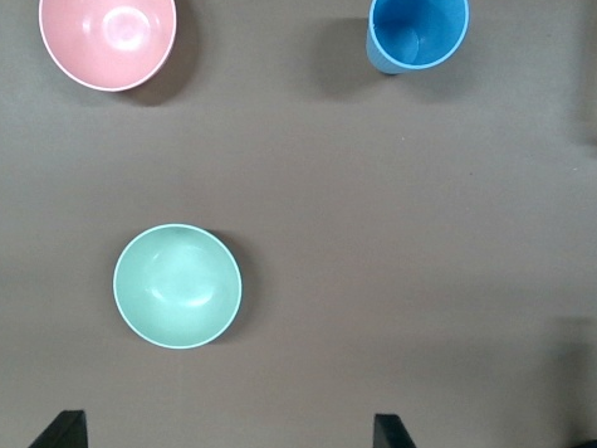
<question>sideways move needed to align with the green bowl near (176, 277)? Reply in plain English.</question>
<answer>Just about 0.090 m left.</answer>
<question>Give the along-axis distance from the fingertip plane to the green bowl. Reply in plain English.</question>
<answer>Close to 0.402 m.</answer>
